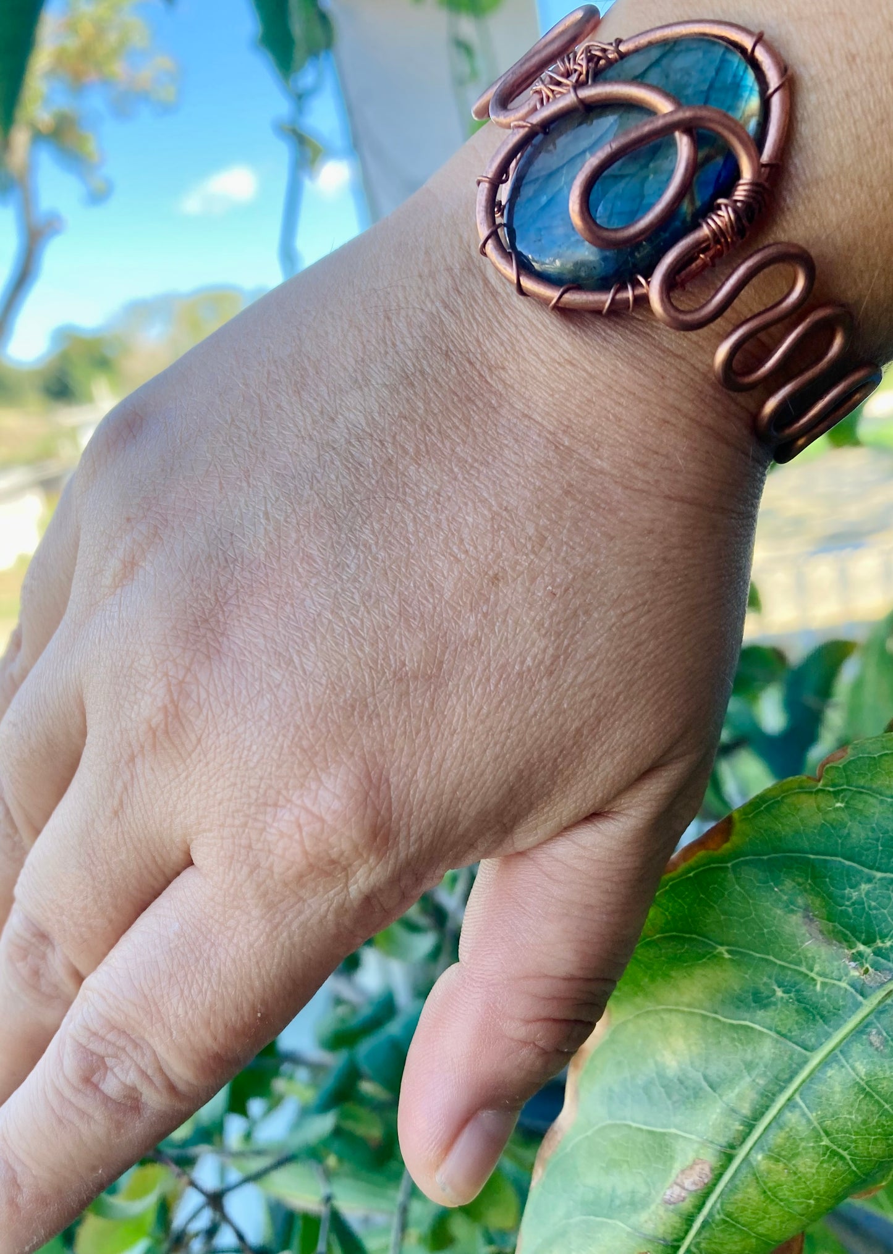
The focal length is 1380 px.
**How wide is the copper wire wrap from the gripper's point of view? Reply in plain English.**
Best guess: 4.0 centimeters.

**The labradorite stone — real length? Reply in plain English.**
My estimate is 4.0 centimeters.

**What depth does the camera see the copper wire wrap at? Reply in plain English.**
It's 18.2 centimeters away.

